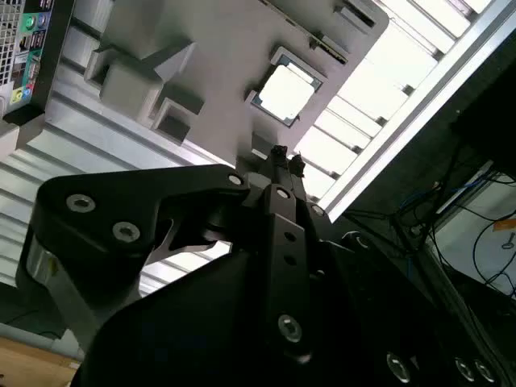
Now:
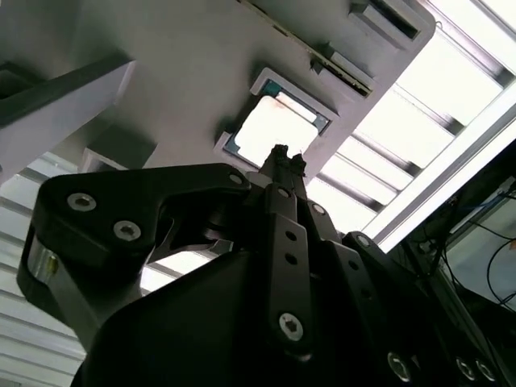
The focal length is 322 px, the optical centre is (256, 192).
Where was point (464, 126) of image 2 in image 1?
[414, 89]
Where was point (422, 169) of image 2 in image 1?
[387, 121]
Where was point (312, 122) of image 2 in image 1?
[310, 83]
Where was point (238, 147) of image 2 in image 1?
[261, 101]
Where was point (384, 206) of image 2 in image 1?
[362, 150]
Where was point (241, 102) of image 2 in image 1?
[264, 70]
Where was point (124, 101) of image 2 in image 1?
[185, 70]
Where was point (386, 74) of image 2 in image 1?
[359, 52]
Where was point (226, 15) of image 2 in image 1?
[256, 13]
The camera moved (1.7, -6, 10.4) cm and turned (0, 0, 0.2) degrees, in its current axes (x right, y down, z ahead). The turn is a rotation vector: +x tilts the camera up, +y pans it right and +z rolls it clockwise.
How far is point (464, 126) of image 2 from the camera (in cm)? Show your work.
In image 1: (414, 89)
Lens distortion: small
Corrected for the turn = (414, 89) rotated by (0, 0, -0.2) degrees = (414, 88)
Shift in x = 414 − 464 = -50 px
Pixels from centre = 414 − 256 = 158 px
Depth = (focal length × move right − pixels from centre × move ahead) / shift = (322 × 1.7 − 158 × 10.4) / (-50) = (547.4 − 1643.2) / (-50) = -1095.8 / (-50) = 21.9 cm
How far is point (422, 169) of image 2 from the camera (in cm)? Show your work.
In image 1: (387, 121)
Lens distortion: small
Corrected for the turn = (387, 121) rotated by (0, 0, -0.2) degrees = (387, 121)
Shift in y = 121 − 169 = -48 px
Pixels from centre = 121 − 192 = -71 px
Depth = (focal length × move down − pixels from centre × move ahead) / shift = (322 × (-6) − (-71) × 10.4) / (-48) = (-1932 − (-738.4)) / (-48) = -1193.6 / (-48) = 24.9 cm
